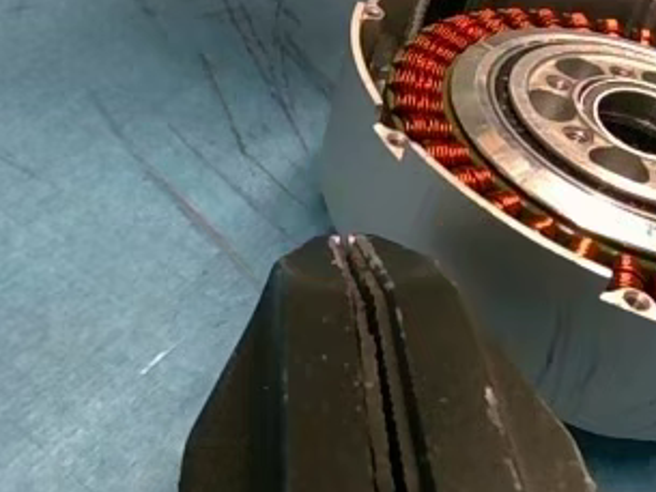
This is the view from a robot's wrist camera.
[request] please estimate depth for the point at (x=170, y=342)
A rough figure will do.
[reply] 4 inches.
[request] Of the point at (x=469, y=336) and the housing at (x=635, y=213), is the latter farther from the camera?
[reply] Yes.
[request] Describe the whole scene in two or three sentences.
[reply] A dark two-jawed gripper reaches in from the bottom of the view over a scuffed blue-grey surface. At the upper right sits a round grey casing, partly out of view, with a ring of copper windings around a silvery metal centre.
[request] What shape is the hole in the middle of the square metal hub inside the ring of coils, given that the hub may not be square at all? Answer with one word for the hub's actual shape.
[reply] Round
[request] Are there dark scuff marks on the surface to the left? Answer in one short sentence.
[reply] Yes, there are dark scuff marks on it.
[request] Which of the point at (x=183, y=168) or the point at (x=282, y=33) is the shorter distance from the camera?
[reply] The point at (x=183, y=168).
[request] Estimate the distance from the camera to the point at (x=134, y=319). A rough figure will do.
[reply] 4 inches.
